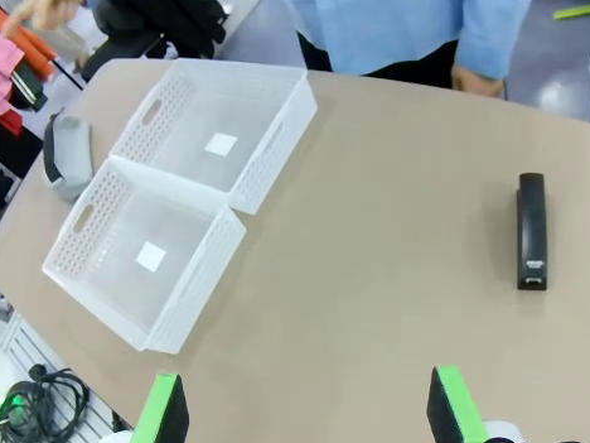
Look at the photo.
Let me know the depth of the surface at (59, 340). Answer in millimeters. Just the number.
676

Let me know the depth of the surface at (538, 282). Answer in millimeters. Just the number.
408

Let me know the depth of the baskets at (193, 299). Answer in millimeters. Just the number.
559

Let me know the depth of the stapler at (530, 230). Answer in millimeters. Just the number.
421

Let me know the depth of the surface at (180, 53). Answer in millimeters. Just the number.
2337

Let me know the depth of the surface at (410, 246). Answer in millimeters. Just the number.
510

